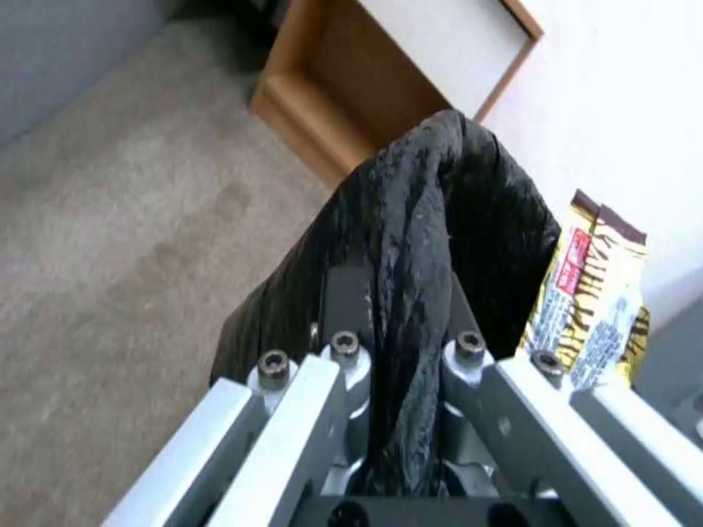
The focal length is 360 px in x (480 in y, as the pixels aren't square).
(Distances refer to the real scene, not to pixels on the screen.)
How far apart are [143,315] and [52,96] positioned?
0.779 feet

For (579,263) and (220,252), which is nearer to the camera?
(579,263)

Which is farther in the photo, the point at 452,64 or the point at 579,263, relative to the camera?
the point at 452,64

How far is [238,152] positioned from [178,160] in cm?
13.0

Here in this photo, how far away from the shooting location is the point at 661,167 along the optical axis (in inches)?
37.65

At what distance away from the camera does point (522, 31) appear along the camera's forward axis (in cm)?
62.0

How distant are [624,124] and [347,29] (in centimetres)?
76.0

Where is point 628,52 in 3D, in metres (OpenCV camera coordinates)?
(0.693, -0.394, 0.888)

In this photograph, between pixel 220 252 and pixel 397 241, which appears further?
pixel 220 252

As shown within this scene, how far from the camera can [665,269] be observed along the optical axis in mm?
1040

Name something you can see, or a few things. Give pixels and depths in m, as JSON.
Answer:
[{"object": "bag", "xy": [424, 241], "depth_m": 0.118}, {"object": "wrapper", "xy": [592, 292], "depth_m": 0.222}]

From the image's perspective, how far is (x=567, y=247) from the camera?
0.756ft

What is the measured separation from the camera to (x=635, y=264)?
0.221m

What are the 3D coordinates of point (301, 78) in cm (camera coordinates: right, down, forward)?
(-12.2, -33.8, 87.8)

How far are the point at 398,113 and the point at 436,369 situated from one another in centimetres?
98.4

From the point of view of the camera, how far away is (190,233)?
51.2 centimetres

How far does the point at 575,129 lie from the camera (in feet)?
3.167

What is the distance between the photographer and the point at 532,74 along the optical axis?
3.099 feet
